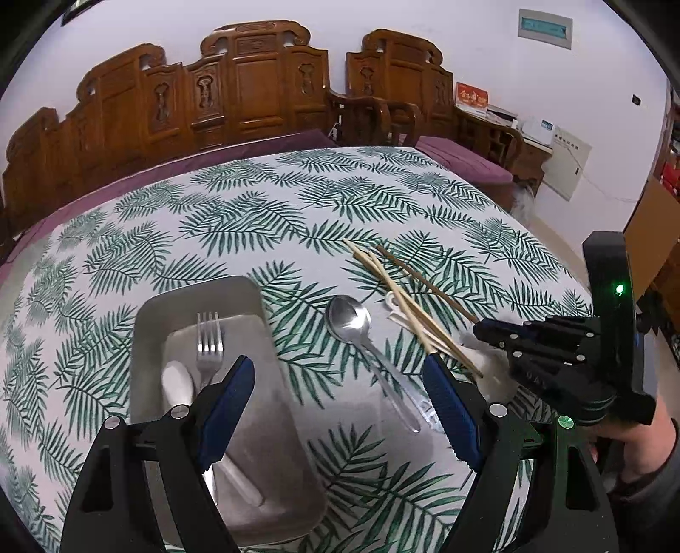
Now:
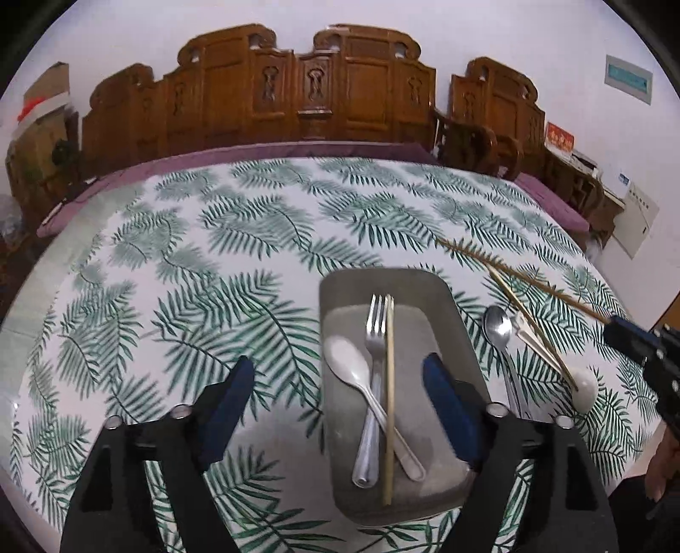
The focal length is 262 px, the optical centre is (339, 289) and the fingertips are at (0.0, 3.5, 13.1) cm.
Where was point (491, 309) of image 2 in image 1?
[335, 300]
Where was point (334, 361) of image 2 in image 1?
[163, 387]
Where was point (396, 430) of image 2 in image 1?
[225, 453]
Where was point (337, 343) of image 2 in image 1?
[167, 368]
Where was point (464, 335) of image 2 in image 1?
[269, 339]
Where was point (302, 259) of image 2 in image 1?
[155, 286]
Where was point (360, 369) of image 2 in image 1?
[185, 391]
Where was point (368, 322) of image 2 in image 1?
[199, 341]
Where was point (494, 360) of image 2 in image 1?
[350, 359]
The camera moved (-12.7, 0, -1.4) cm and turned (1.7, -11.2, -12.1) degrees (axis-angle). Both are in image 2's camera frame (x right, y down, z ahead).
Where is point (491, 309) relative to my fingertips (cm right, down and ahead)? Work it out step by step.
In image 1: (335, 300)
Lens distortion: too large to triangulate
Depth by eye ≈ 26.5 cm
Right of the camera ≈ 17.4 cm
Down from the camera ≈ 2.3 cm
From the fingertips = (right, down, depth) − fingertips = (17.4, 2.3, 26.5) − (0.0, 3.5, 13.1) = (17.4, -1.2, 13.4) cm
Between the fingers? no
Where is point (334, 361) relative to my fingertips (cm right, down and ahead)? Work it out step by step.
In image 1: (163, 387)
Lens distortion: too large to triangulate
Depth by eye ≈ 22.0 cm
Right of the camera ≈ -0.5 cm
Down from the camera ≈ 6.2 cm
From the fingertips = (right, down, depth) − fingertips = (-0.5, 6.2, 22.0) − (0.0, 3.5, 13.1) = (-0.5, 2.7, 8.9) cm
Between the fingers? no
